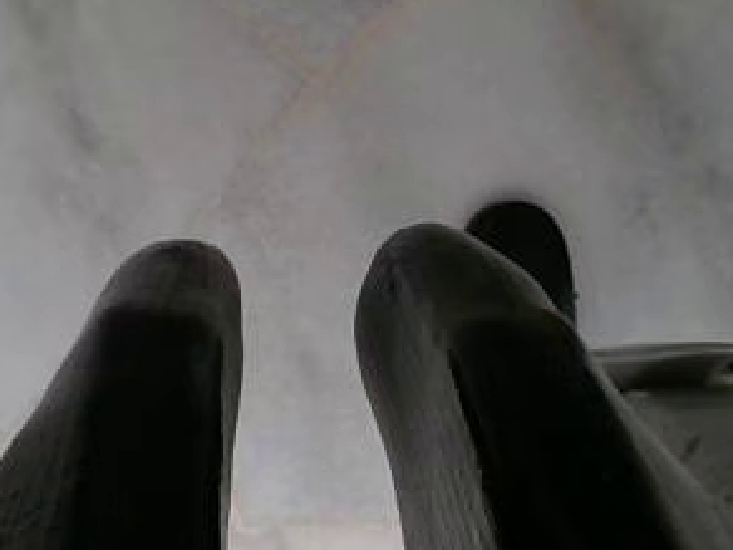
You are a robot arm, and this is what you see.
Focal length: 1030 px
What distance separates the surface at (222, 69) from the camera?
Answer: 64.8 cm.
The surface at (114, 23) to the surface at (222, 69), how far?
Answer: 7.9 cm.
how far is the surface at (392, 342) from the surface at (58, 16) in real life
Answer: 61.9 cm.
